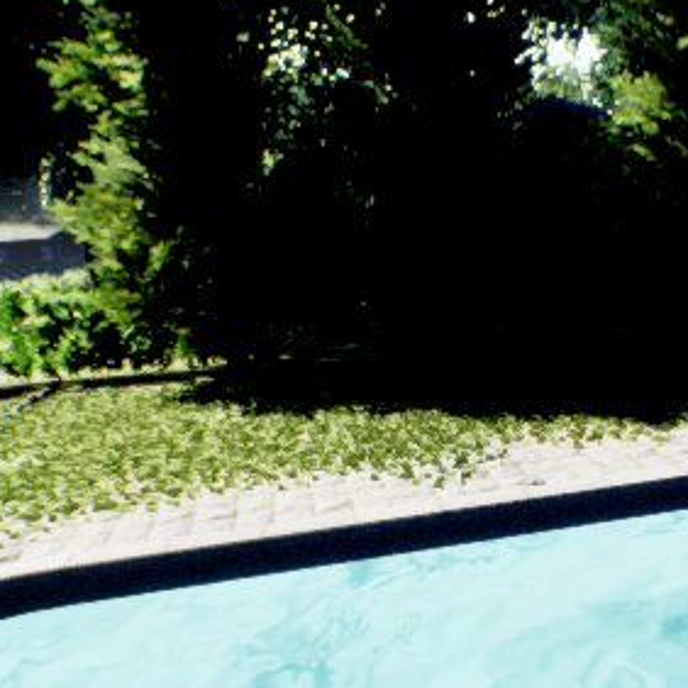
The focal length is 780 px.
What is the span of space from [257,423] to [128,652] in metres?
5.03

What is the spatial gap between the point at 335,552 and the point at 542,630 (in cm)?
232

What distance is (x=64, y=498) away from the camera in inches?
349

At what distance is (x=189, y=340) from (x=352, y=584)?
7.47 m

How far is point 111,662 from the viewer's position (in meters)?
7.05

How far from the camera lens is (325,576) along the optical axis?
23.4 ft

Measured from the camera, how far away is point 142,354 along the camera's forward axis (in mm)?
17163

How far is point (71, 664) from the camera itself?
7.01 meters

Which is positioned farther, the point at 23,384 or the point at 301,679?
the point at 23,384

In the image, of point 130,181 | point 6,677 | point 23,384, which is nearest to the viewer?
point 6,677

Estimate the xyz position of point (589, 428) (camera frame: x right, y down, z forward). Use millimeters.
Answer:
(3106, 1082, 9503)

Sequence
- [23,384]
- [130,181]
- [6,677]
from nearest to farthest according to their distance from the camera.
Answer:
[6,677], [130,181], [23,384]

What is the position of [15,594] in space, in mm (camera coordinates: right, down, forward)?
(-2781, 2193, 6867)

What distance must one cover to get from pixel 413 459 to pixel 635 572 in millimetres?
2828

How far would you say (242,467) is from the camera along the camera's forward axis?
9279 millimetres

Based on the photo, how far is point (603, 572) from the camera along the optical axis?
24.2ft

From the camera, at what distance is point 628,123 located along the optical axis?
1557cm

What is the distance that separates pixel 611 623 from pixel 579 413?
326 centimetres

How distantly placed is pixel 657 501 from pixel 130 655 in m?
5.24

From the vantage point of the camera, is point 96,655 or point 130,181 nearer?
point 96,655

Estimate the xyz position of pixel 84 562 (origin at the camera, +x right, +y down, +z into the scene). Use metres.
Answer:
(-2.21, 1.93, 6.88)

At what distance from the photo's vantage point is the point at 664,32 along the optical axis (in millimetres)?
15459
